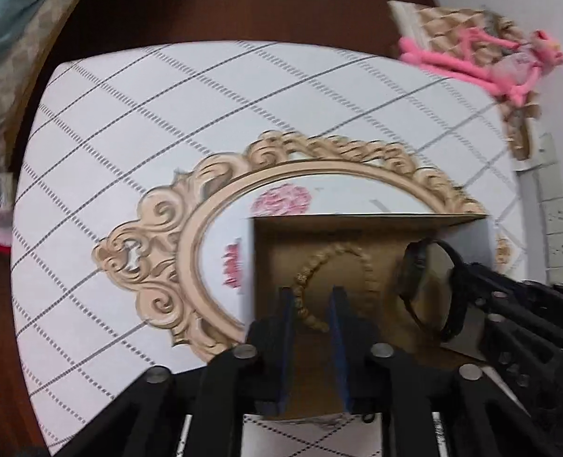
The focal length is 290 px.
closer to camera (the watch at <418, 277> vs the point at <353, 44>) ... watch at <418, 277>
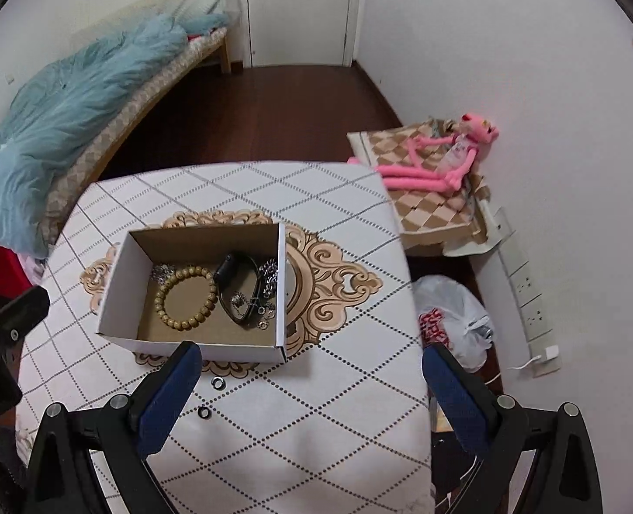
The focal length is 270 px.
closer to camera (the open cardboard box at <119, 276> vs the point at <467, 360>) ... open cardboard box at <119, 276>
